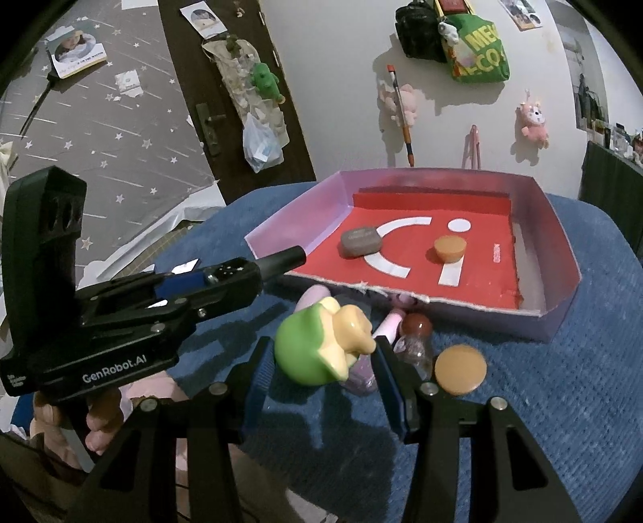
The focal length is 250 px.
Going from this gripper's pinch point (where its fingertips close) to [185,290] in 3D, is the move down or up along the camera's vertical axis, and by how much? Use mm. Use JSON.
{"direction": "up", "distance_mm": 29}

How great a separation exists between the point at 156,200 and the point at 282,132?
87.6cm

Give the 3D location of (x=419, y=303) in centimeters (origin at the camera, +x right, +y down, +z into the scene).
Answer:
(7.5, 1.9, 17.8)

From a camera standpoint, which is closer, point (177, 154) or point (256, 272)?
point (256, 272)

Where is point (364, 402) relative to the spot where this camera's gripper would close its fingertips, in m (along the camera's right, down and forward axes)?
(0.029, 0.053, 0.031)

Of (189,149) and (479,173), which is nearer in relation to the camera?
(479,173)

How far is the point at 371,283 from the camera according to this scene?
254mm

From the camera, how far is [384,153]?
4.371 feet

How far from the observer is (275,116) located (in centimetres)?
114.2

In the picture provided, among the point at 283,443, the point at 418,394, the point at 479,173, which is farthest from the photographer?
the point at 479,173

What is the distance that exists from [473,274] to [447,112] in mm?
1286

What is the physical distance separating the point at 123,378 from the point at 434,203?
0.392 m

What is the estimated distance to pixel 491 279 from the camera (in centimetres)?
20.5

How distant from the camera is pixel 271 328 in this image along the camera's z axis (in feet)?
0.809

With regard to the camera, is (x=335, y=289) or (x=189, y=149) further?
(x=189, y=149)

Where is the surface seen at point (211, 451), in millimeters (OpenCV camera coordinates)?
(-29, 45, 48)

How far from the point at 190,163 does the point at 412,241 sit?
865 millimetres

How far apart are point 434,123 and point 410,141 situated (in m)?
0.213

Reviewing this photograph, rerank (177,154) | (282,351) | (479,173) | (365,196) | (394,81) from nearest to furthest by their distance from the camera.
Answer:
(282,351), (479,173), (365,196), (177,154), (394,81)

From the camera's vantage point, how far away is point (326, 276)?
0.284 m

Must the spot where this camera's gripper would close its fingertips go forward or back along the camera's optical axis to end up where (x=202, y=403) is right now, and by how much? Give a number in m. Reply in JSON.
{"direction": "back", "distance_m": 0.063}

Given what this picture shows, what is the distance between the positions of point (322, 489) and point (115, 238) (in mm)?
836

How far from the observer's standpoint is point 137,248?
0.641 metres

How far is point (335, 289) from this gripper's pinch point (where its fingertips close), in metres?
0.092

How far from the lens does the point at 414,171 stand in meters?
0.325

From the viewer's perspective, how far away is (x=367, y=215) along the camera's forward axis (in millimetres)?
380

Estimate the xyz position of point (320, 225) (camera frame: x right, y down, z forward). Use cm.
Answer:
(-0.2, -8.2, 37.0)
